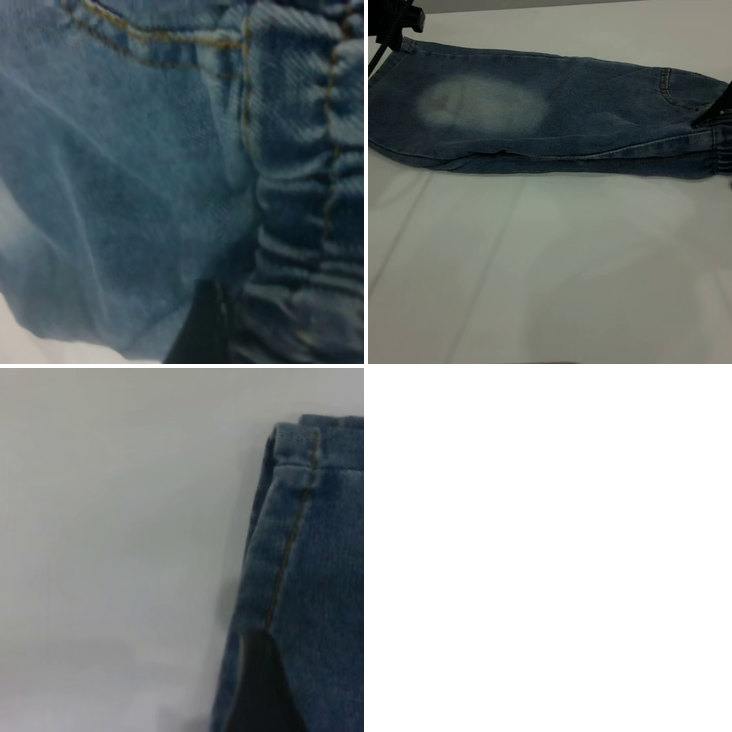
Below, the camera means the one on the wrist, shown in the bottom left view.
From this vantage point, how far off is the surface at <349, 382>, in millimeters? ~196 mm
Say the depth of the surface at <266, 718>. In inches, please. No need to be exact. ~3 in
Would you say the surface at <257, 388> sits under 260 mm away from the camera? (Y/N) Y
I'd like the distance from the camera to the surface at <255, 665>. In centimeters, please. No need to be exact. ~10 cm
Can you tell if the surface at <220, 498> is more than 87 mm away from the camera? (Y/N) Y
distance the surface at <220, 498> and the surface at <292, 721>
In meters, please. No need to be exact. ~0.12 m
